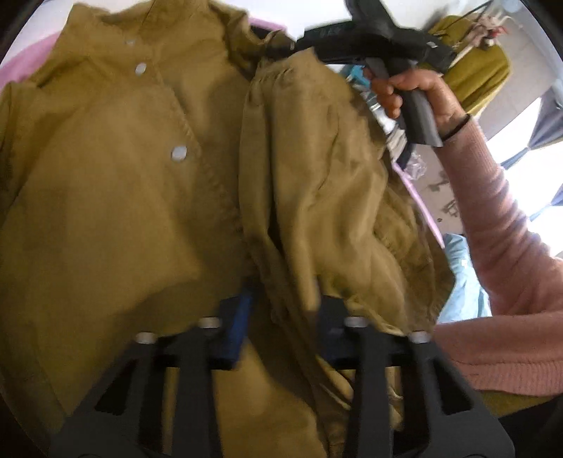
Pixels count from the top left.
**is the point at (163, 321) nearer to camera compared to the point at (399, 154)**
yes

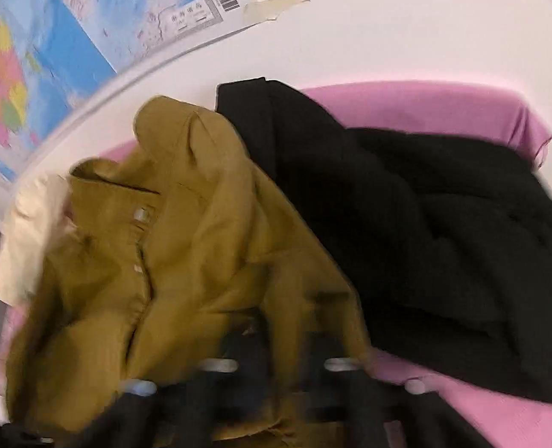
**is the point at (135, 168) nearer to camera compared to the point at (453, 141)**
no

